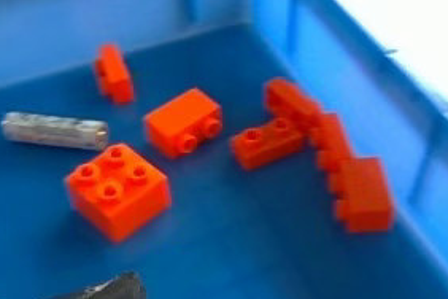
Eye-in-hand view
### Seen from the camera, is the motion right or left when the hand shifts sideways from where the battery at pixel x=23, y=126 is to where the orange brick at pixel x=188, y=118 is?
right

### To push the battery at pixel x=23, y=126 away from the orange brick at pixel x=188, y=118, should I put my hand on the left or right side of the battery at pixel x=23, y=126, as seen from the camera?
right

